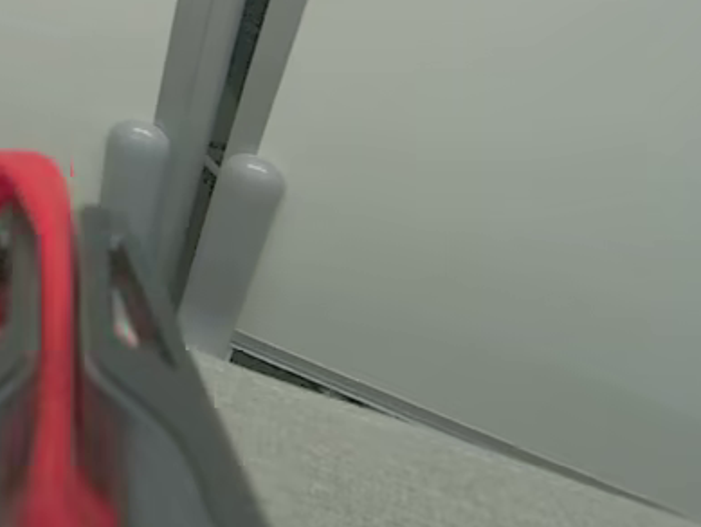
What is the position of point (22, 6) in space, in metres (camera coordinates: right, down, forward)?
(-0.180, -0.146, 0.464)

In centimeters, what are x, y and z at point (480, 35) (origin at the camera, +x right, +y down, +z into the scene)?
(6.0, -11.1, 45.5)

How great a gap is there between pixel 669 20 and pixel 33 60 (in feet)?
1.059

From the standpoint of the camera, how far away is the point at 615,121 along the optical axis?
0.481 metres

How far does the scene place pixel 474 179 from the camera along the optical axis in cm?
51.7

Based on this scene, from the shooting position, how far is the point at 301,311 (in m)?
0.613

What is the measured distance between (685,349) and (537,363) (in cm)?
7.9

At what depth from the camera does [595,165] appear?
50.0cm

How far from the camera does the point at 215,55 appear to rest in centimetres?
48.3

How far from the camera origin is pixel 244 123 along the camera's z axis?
512 millimetres

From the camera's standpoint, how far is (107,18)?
1.529 ft

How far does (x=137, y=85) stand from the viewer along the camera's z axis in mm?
496

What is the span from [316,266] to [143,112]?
0.492ft

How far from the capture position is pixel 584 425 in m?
0.642

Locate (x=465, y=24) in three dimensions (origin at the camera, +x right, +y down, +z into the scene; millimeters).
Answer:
(53, -115, 452)
